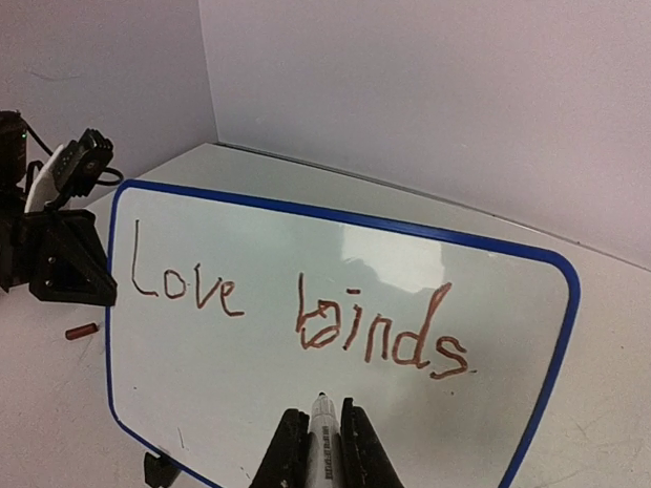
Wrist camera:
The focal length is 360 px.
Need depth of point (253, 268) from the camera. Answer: 193 mm from the camera.
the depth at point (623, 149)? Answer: Around 388 mm.
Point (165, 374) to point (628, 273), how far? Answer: Close to 596 mm.
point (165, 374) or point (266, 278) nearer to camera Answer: Point (266, 278) is nearer the lens.
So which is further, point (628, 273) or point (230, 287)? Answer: I'd go with point (628, 273).
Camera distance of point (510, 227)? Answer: 515 mm, roughly.
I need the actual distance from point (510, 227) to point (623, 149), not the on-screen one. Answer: 219 mm
